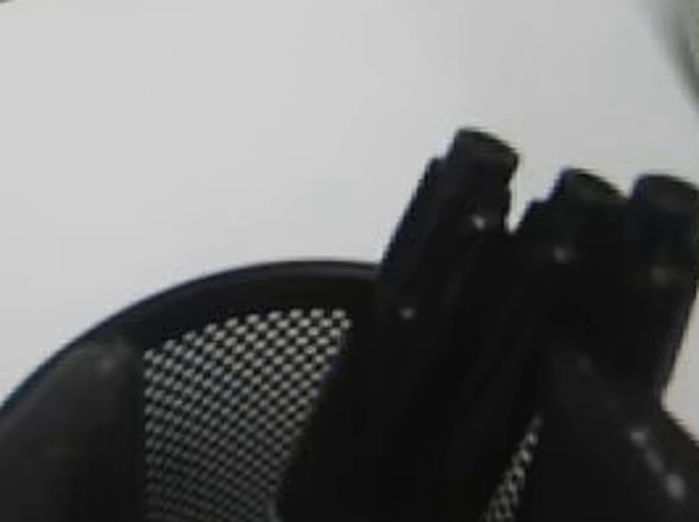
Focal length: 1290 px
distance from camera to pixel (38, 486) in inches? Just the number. 4
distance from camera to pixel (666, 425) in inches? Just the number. 4
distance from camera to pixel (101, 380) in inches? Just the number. 4
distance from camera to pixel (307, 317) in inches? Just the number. 6
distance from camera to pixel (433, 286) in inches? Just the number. 5
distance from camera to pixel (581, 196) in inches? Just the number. 5
